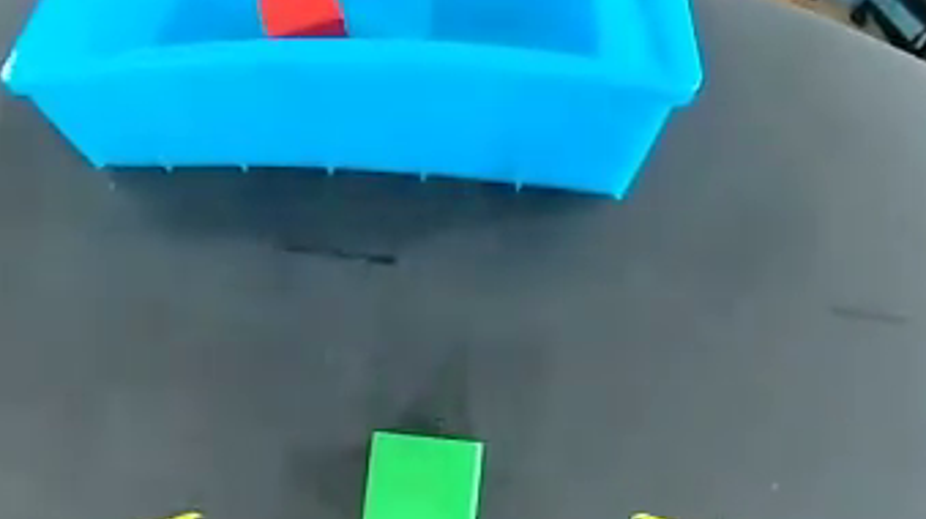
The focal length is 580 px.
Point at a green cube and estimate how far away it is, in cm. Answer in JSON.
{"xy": [424, 479], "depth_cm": 14.5}
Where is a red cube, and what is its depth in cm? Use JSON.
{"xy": [296, 12], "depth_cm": 18.9}
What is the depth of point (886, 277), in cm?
19.1
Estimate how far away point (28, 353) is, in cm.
18.3
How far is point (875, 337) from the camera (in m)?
0.183
